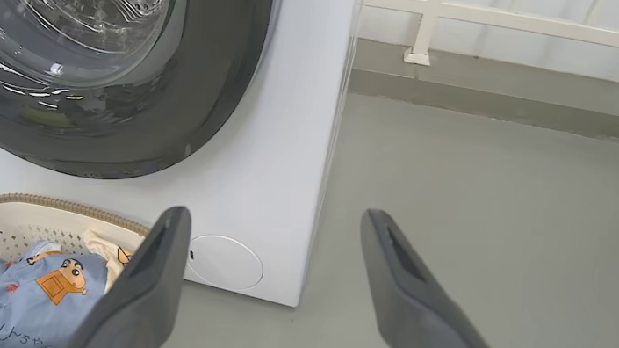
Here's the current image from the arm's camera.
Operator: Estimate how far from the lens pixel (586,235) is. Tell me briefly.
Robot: Approximately 82.8 cm.
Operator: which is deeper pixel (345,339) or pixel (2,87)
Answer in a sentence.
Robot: Pixel (345,339) is deeper.
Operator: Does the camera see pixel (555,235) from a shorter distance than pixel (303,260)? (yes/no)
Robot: no
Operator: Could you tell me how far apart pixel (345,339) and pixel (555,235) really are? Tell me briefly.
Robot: 45.5 cm
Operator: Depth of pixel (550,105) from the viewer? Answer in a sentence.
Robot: It's 110.1 cm away.
